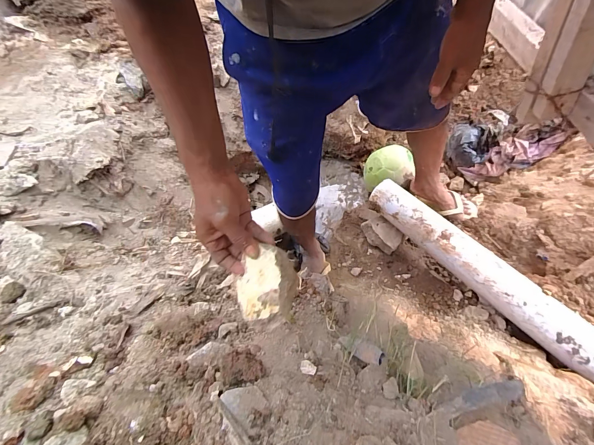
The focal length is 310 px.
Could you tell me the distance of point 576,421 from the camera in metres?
0.523

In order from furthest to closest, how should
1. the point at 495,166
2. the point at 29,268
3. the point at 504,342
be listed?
the point at 495,166 → the point at 504,342 → the point at 29,268

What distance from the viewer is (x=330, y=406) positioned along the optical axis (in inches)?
15.32

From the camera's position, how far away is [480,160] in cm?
114.0

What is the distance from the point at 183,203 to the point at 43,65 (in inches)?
24.86

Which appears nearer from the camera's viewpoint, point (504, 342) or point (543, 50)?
point (543, 50)

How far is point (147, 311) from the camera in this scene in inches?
21.81

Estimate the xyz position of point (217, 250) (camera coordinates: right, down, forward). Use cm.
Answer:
(-10.8, 3.8, 41.5)

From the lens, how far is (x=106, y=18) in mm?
1126

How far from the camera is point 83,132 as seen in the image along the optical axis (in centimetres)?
82.5

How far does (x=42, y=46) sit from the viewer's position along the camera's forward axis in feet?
3.336

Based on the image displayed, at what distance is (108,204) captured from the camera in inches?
32.77

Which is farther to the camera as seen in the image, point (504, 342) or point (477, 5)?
point (504, 342)

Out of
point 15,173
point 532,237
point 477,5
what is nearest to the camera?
point 477,5

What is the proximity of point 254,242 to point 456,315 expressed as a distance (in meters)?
0.746

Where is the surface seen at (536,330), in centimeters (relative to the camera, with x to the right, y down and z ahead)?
(60.6, 27.5, 77.3)

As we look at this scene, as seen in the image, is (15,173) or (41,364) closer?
(41,364)

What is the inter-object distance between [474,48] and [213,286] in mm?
622

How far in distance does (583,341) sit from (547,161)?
63.7 centimetres

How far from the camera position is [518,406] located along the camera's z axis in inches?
19.47

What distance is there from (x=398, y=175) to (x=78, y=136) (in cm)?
102.7

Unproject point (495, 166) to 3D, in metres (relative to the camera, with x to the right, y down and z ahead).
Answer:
(0.729, -0.207, 1.122)

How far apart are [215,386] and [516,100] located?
1.475 m
